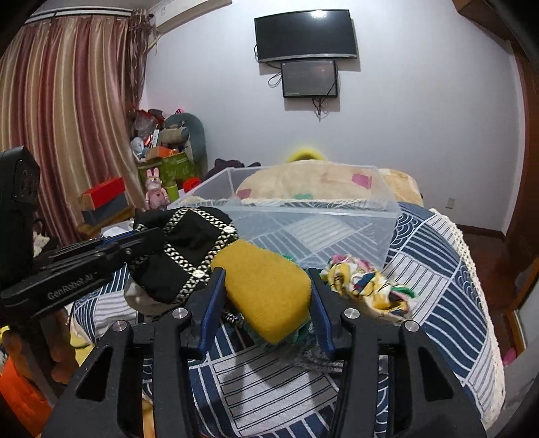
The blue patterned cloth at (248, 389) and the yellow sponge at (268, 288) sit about 8.6 cm from each other.
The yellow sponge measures 3.9 cm across.
